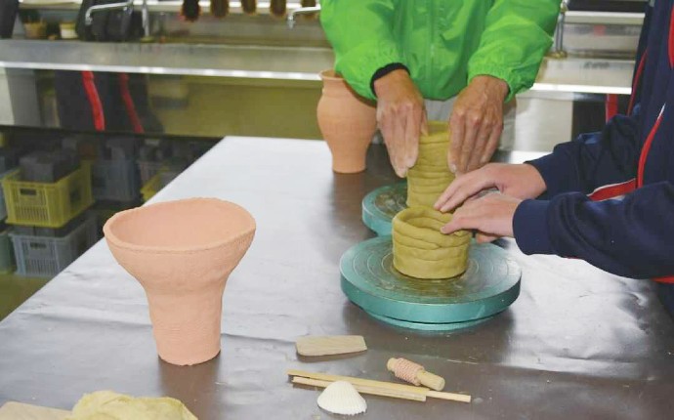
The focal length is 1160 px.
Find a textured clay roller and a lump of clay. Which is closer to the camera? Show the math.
Textured clay roller: pixel (414, 373), depth ≈ 137.2 cm
Lump of clay: pixel (430, 167), depth ≈ 179.5 cm
Depths: 137.2 < 179.5
Closer to the camera: textured clay roller
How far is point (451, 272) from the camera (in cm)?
156.2
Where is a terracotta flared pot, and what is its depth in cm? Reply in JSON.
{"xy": [182, 269], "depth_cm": 132.4}
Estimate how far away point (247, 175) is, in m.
2.08
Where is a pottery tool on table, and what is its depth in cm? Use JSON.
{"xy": [374, 387], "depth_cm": 135.8}
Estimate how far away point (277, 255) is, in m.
1.71
